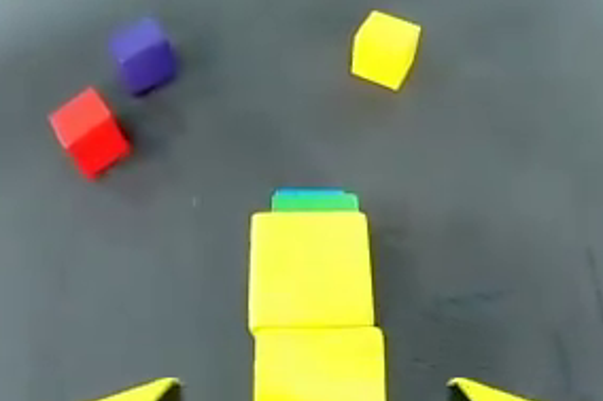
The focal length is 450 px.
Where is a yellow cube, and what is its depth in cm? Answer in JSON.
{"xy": [319, 378], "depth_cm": 9.9}
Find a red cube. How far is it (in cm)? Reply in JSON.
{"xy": [88, 130], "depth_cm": 20.0}
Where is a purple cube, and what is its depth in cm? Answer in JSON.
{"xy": [143, 51], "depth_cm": 22.7}
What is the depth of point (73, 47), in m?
0.27
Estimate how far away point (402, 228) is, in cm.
21.7
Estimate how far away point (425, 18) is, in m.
0.29
